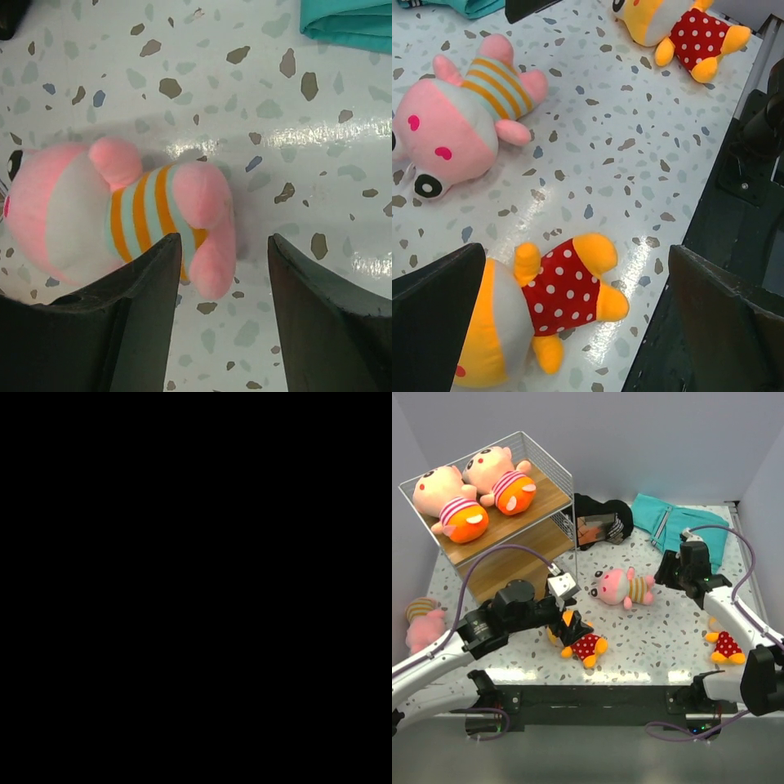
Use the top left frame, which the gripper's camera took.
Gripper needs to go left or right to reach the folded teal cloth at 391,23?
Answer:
right
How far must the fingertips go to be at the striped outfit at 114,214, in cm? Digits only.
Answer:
9.8
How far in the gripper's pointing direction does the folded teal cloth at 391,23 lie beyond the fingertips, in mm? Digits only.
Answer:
136
